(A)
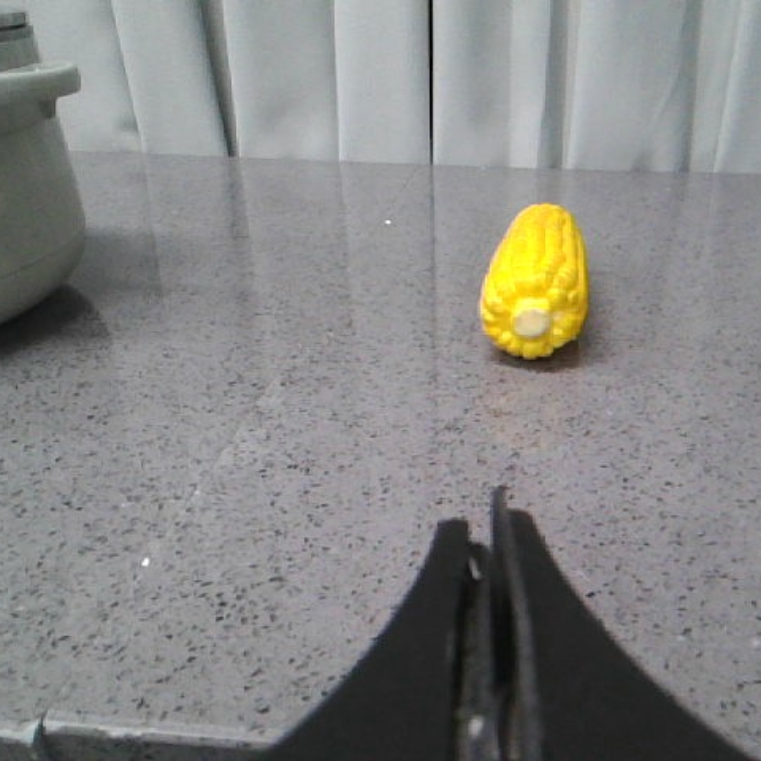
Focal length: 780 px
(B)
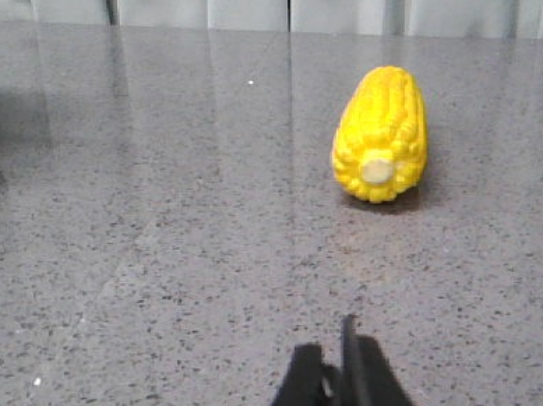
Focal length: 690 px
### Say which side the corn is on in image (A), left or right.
Right

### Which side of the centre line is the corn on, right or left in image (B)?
Right

